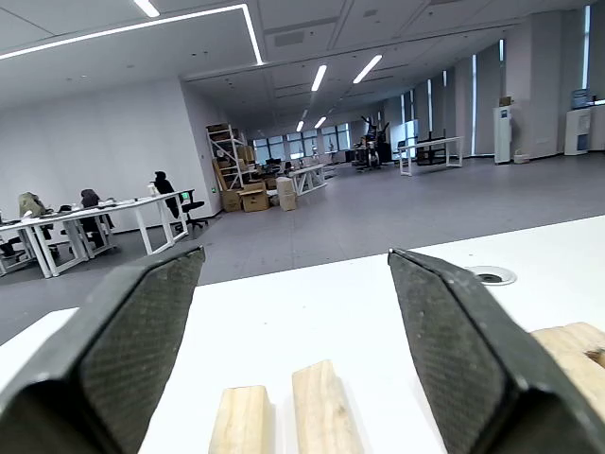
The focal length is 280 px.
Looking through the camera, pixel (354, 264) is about 47.7 cm away.
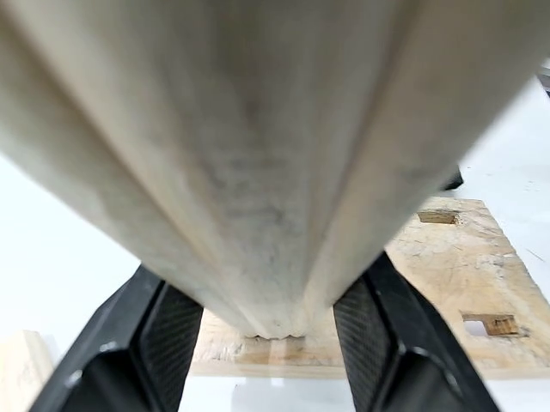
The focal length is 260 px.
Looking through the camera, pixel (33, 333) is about 15.0 cm away.
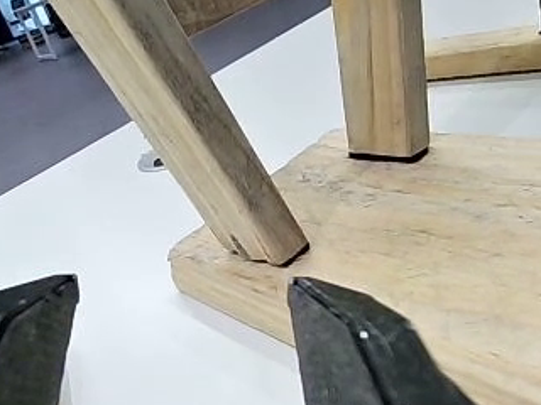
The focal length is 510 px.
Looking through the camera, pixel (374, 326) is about 7.3 cm away.
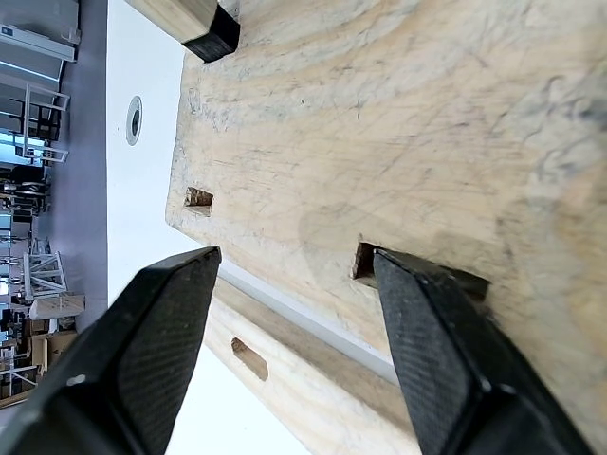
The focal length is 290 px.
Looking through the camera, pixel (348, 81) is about 10.3 cm away.
